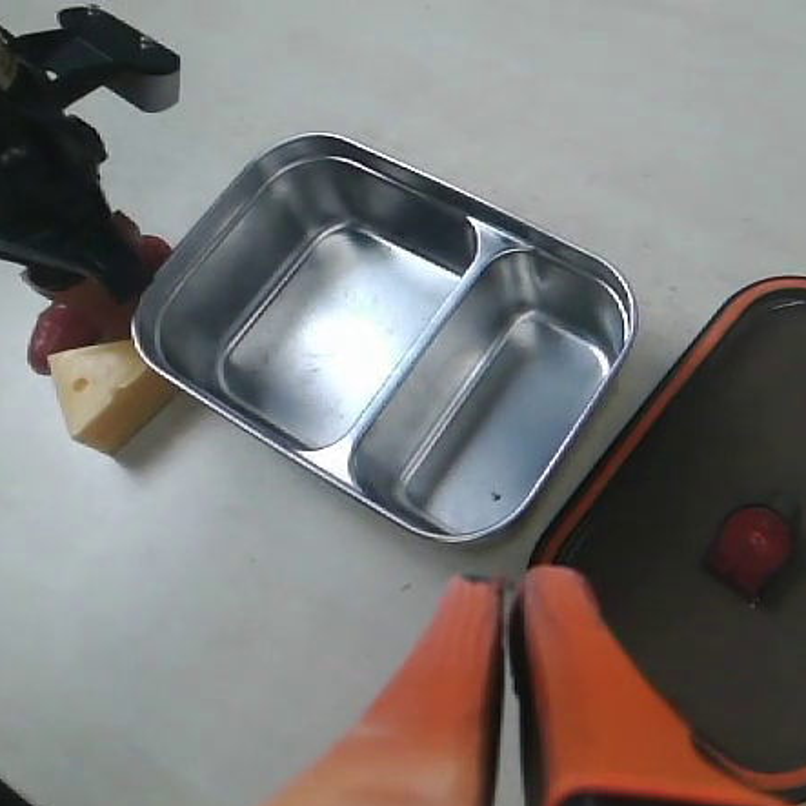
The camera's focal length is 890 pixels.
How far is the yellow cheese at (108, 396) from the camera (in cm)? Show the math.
Real size ≈ 5.3 cm
Opposite edges: (65, 351), (139, 429)
Size in pixels = √((139 − 65)² + (429 − 351)²) = 108 px
Depth = focal length × real size ÷ size in pixels = 890 × 5.3 ÷ 108 = 43.7 cm
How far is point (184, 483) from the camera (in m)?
0.457
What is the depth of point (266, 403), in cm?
46.6
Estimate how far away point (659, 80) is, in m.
0.519
